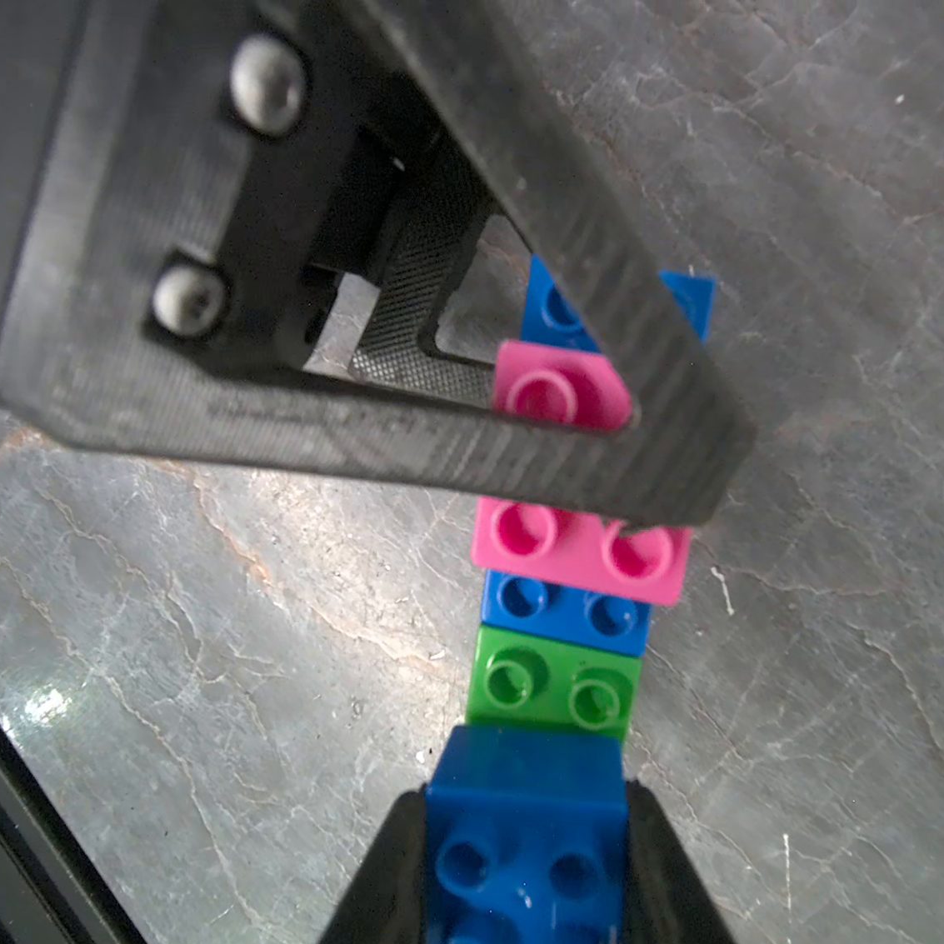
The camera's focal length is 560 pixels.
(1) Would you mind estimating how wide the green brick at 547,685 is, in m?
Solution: Approximately 0.015 m.
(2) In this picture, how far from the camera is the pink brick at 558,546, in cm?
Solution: Approximately 8.1 cm.
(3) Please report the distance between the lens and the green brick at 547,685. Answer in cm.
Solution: Approximately 9.8 cm.
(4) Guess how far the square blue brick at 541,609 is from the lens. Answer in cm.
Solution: Approximately 9.5 cm.
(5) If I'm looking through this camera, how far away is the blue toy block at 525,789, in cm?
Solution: Approximately 8.4 cm.
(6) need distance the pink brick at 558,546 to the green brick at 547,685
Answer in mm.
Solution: Approximately 29 mm.
